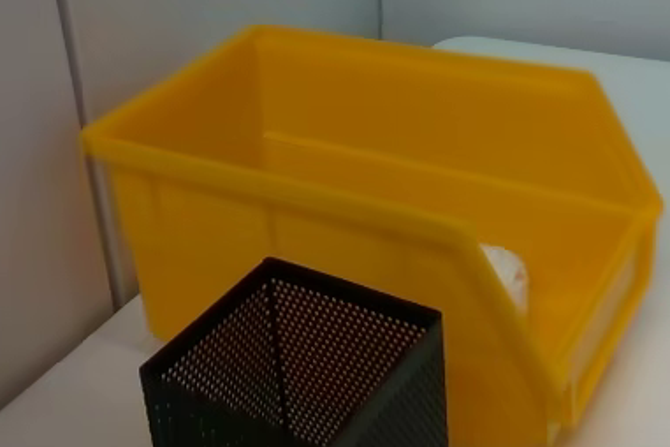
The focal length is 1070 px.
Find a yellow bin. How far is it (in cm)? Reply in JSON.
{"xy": [364, 161], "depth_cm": 54.6}
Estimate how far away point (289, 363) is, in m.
0.400
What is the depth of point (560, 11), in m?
0.814
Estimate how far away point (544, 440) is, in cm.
40.3
